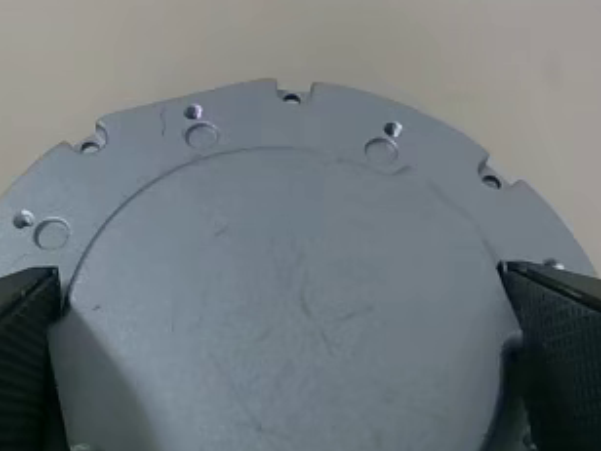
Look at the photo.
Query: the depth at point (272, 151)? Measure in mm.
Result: 105 mm.
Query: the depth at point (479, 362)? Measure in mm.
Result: 95 mm.
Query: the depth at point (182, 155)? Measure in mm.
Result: 105 mm.
